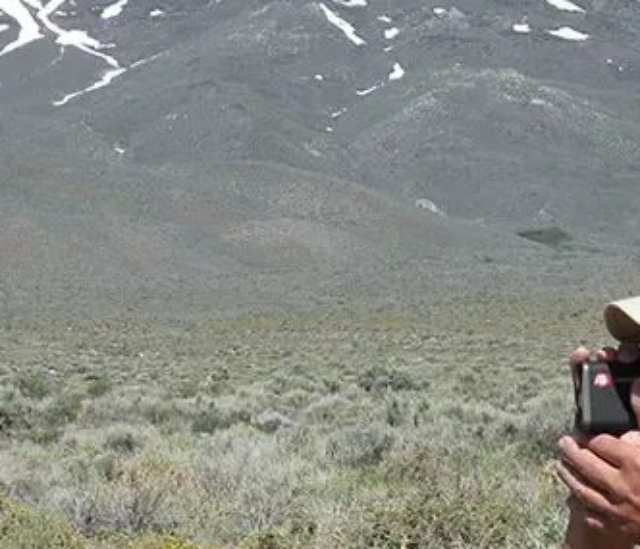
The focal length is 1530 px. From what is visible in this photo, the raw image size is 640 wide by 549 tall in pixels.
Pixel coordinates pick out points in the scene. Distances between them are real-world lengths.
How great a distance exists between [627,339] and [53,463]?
12.3 m

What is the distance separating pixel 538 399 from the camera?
770 inches

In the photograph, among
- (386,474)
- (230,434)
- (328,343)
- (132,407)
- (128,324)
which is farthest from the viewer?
(128,324)

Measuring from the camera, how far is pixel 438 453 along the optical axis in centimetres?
1235

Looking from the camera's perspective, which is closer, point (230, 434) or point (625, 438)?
point (625, 438)

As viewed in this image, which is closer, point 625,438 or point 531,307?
point 625,438

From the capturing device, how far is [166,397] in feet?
74.8

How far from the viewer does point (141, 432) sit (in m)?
16.6

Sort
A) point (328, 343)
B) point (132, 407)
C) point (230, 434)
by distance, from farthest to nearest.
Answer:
point (328, 343), point (132, 407), point (230, 434)

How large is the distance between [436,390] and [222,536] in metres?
13.5

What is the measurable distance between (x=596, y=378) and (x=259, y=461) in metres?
10.9

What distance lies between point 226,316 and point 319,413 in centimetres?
3598

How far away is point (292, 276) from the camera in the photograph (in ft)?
260

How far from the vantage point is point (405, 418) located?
56.1ft

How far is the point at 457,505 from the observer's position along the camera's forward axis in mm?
8665

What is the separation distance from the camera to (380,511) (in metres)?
8.88

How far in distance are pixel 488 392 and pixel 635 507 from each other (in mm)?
20954

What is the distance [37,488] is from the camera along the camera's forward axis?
1213cm

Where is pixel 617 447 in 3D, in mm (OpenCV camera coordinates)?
(381, 223, 1935)

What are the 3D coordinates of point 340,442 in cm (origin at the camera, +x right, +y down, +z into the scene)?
(19, 158, 1445)

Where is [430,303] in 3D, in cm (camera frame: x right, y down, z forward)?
(435, 114, 5997)

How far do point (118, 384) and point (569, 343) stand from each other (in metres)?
15.5

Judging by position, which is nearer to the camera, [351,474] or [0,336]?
[351,474]
